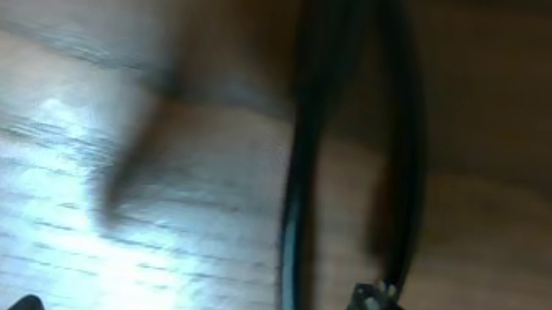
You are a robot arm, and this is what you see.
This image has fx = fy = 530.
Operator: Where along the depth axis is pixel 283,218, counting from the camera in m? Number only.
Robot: 0.107
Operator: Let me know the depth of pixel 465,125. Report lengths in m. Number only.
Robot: 0.101
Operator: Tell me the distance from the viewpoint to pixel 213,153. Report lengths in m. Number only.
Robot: 0.101
